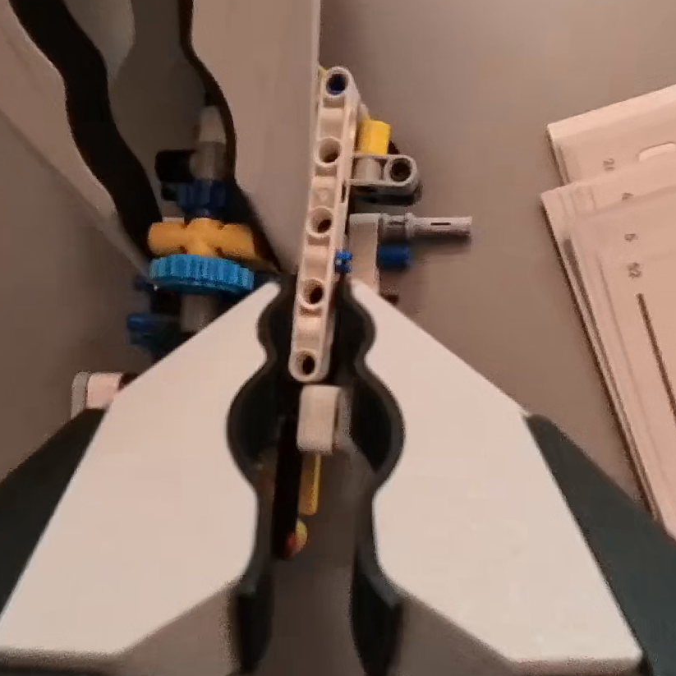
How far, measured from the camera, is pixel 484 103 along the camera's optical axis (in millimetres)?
183

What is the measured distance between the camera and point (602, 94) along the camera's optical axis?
17.5 cm

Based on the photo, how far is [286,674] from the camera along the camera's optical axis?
179 millimetres

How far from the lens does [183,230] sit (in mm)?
137

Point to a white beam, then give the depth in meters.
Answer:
(324,220), 0.139 meters

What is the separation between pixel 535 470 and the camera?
8.6 centimetres

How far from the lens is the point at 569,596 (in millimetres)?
70

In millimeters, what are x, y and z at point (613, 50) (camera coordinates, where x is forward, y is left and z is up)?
(176, -71, 75)

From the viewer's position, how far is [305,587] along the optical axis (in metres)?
0.180

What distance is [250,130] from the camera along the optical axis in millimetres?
120
